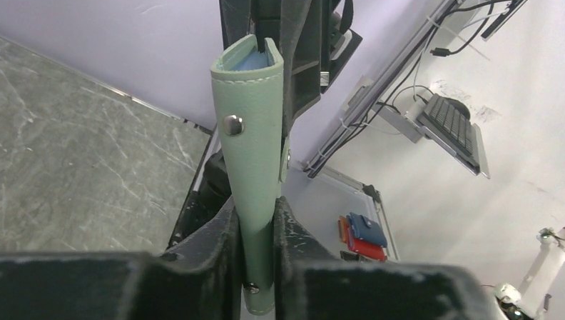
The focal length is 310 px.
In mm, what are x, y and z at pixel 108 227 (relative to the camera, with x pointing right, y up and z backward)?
(-286, -111, -493)

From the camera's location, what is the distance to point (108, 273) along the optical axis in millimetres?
32

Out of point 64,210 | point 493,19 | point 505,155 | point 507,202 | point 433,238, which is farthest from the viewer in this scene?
point 433,238

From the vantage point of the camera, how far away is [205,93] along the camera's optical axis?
2.611 ft

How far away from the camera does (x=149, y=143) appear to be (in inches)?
26.41

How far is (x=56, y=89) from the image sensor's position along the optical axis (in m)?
0.641

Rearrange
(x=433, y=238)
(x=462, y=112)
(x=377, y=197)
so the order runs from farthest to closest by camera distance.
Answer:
(x=433, y=238) > (x=377, y=197) > (x=462, y=112)

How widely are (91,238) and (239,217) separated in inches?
18.40

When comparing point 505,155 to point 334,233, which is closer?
point 334,233

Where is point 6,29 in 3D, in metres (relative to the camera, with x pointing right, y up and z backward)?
(-0.649, 0.307, -0.704)

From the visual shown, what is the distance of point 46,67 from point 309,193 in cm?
69.6

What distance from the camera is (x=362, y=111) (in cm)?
78.9

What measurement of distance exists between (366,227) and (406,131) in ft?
0.889

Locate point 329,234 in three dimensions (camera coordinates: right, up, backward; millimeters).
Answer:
(117, -185, -764)

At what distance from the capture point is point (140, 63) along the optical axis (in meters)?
0.750

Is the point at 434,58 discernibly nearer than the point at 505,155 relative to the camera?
Yes

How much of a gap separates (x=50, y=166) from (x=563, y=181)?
1.654 metres

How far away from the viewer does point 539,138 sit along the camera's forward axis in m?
1.091

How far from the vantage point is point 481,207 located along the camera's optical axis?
1.313m

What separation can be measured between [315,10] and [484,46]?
3.054 ft

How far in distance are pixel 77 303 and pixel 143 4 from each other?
0.784m

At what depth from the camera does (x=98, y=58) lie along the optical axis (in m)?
0.744

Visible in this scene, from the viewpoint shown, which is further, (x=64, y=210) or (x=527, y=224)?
(x=527, y=224)
